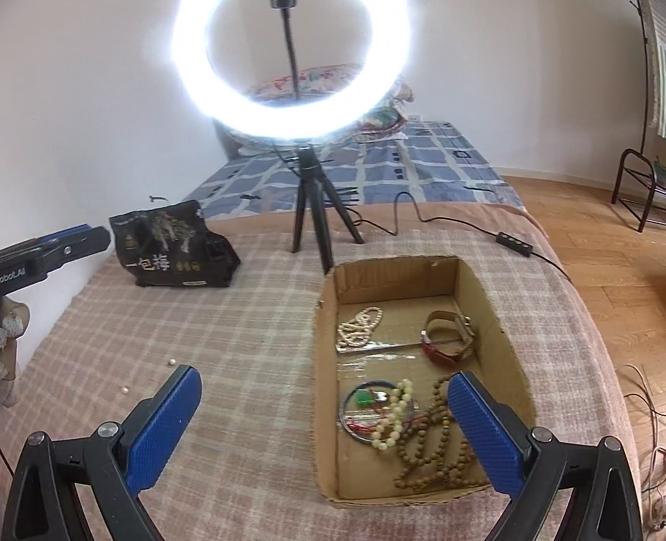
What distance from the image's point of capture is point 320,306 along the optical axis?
1.014 ft

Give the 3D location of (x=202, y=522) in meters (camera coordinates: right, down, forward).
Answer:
(-0.119, 0.233, 0.181)

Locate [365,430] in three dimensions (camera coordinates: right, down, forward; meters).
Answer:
(0.031, 0.146, 0.244)

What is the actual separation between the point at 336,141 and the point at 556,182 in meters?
1.395

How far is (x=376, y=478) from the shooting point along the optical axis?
20.8cm

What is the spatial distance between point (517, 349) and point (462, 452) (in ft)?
0.483

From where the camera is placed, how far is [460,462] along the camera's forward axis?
19.5cm

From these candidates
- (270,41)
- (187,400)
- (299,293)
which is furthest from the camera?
(270,41)

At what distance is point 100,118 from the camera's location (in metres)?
0.522

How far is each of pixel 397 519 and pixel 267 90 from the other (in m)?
1.246

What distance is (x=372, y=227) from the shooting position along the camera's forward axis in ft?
1.776

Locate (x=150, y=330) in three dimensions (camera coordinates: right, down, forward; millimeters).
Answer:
(-286, 92, 397)

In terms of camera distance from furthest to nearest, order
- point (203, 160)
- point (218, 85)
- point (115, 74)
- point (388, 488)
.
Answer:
point (203, 160) > point (115, 74) > point (218, 85) > point (388, 488)

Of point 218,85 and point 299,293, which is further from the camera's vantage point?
point 299,293

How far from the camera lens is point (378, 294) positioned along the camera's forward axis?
375 mm

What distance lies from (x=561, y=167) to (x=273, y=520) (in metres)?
2.062

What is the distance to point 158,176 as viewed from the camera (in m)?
0.793

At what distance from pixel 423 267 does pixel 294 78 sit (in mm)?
275

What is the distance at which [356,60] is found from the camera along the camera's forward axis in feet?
4.067

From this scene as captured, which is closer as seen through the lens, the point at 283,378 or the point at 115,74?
the point at 283,378

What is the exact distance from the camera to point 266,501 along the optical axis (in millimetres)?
203

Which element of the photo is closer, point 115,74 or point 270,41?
point 115,74

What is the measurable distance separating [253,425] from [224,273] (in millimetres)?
261
